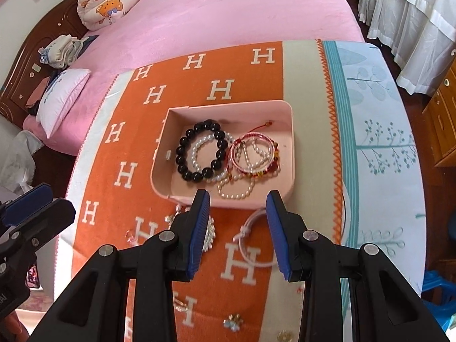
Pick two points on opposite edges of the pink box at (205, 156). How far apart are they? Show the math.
Real size: about 18.8 cm
Edge pixels: (153, 159), (293, 153)
Size in the image = sqrt((293 - 153)^2 + (159 - 153)^2) = 140 px
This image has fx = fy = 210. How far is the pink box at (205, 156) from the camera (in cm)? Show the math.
Depth = focal length * real size / size in the image = 210 * 18.8 / 140 = 28.2 cm
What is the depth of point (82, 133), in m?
0.702
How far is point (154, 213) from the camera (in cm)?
27.7
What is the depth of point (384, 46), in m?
1.101
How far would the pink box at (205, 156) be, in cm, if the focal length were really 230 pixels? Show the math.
Depth = focal length * real size / size in the image = 230 * 18.8 / 140 = 30.9 cm
